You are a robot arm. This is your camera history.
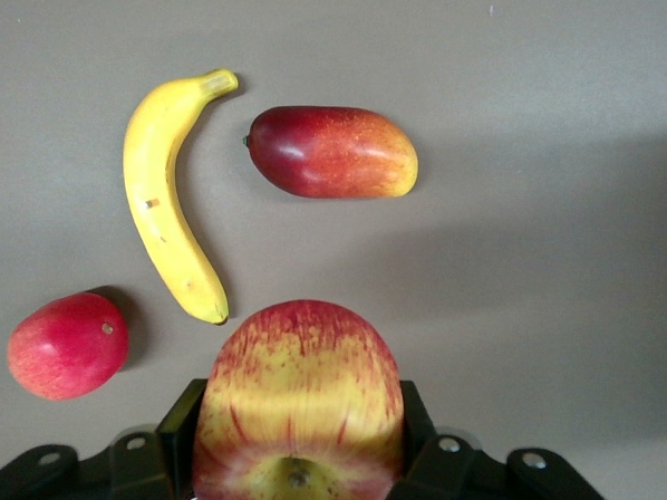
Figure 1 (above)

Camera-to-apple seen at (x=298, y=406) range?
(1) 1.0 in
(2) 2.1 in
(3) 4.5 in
3
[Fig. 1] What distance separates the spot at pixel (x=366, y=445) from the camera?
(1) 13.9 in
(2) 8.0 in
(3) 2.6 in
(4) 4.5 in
4
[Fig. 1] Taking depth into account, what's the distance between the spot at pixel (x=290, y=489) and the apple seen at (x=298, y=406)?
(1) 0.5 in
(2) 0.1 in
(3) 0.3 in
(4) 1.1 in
4
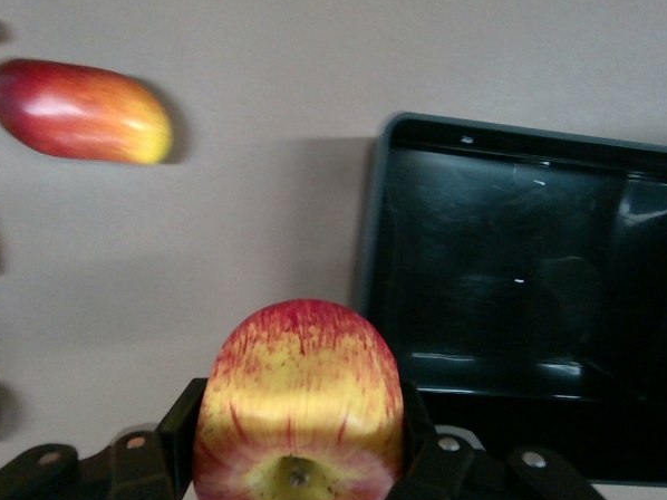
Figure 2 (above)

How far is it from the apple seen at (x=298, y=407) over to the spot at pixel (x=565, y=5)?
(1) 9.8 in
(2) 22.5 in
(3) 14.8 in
3
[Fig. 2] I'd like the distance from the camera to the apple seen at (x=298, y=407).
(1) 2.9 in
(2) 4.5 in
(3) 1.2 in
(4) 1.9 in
2
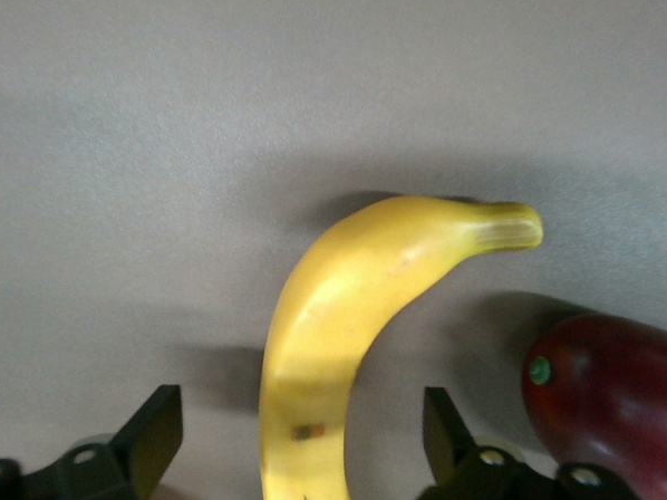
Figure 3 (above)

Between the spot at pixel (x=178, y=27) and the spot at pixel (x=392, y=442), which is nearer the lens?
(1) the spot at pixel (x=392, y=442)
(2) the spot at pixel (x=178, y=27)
2
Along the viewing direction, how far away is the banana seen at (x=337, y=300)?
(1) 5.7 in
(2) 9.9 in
1
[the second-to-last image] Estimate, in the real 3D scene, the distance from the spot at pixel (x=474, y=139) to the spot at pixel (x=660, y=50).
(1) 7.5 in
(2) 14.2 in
1
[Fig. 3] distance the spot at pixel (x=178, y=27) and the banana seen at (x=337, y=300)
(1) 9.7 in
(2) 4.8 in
2
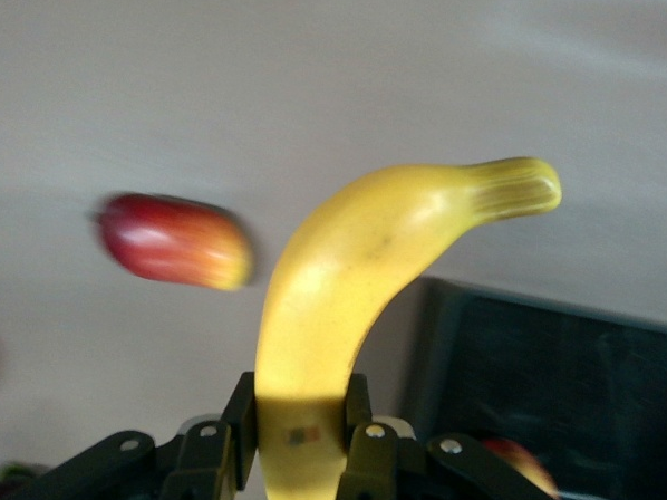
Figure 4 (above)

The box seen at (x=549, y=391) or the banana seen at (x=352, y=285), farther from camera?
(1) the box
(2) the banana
1
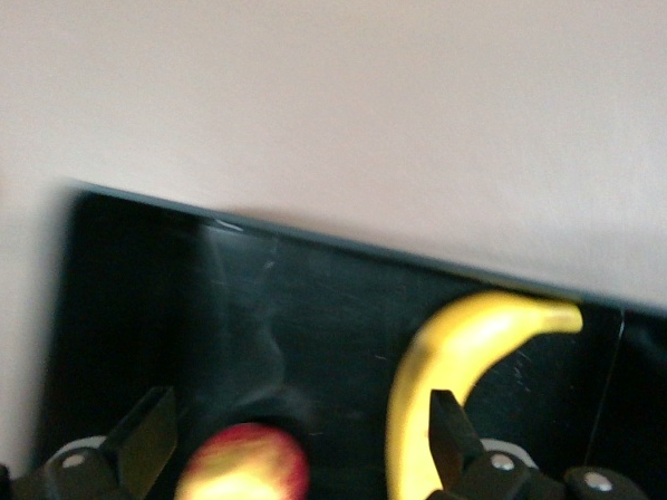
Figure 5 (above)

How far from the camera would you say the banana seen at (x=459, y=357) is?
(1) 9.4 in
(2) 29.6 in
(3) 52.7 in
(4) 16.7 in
1
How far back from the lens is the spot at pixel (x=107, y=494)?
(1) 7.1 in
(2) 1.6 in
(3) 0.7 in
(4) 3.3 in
4
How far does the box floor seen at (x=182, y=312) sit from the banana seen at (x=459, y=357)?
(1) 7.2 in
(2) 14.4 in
1
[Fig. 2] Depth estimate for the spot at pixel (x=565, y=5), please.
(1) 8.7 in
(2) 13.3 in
2
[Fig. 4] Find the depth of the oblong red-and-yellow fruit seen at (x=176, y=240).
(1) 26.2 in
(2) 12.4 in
2
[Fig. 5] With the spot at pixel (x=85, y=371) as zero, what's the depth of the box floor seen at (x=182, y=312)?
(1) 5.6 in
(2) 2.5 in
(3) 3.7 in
2
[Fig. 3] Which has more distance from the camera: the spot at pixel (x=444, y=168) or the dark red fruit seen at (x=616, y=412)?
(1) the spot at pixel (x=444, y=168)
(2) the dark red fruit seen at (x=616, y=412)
1
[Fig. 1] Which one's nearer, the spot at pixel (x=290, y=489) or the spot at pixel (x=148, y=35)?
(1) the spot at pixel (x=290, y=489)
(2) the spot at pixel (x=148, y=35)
1
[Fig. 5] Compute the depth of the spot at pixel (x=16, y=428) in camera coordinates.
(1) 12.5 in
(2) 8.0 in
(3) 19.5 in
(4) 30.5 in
1
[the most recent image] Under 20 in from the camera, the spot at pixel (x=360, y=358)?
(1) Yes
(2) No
1
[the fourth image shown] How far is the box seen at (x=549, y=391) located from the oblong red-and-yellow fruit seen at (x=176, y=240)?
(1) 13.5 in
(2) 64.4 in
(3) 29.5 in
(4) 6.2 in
1
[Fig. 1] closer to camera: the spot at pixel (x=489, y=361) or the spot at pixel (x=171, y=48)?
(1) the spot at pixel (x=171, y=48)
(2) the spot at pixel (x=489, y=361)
1
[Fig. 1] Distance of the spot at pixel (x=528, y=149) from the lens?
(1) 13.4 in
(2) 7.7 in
1
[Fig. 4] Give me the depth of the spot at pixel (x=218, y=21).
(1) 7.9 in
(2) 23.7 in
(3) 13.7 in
3
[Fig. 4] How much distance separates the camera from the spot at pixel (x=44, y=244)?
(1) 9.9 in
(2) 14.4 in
2
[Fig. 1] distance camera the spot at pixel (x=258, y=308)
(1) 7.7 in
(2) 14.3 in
2
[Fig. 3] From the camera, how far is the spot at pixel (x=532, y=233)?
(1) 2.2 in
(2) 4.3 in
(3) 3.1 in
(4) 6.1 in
4
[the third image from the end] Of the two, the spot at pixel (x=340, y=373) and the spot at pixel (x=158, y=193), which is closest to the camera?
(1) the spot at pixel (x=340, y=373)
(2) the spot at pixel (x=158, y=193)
1
